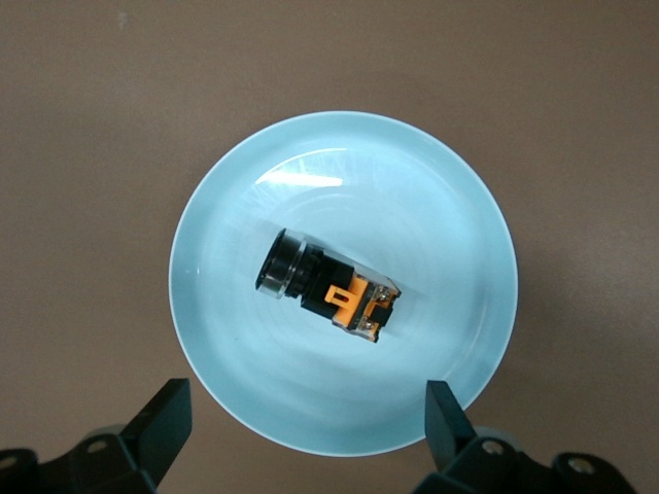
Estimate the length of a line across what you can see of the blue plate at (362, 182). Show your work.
Actual span ≈ 18.4 cm
Edge pixels: (203, 382), (481, 182)
Span in the image = √((481 - 203)² + (382 - 182)²) = 342 px
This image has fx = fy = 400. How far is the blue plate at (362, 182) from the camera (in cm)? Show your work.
Distance = focal length × actual span / span in the image = 400 × 18.4 / 342 = 21.5 cm
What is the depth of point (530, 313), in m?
0.217
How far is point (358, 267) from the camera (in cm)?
20.9
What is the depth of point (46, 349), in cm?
25.3
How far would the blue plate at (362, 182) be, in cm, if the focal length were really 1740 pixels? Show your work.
Distance = focal length × actual span / span in the image = 1740 × 18.4 / 342 = 93.6 cm
